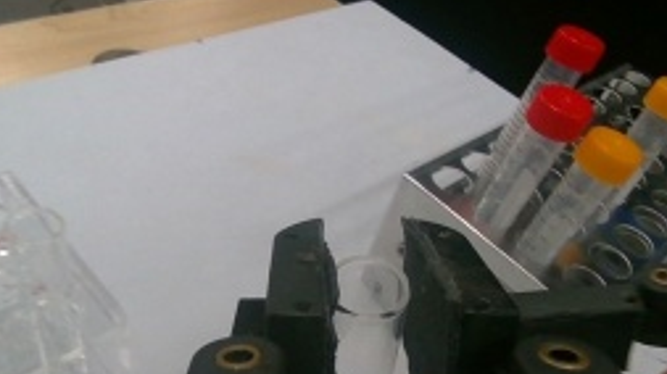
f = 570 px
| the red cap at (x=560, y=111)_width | 21 mm |
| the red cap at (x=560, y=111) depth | 198 mm |
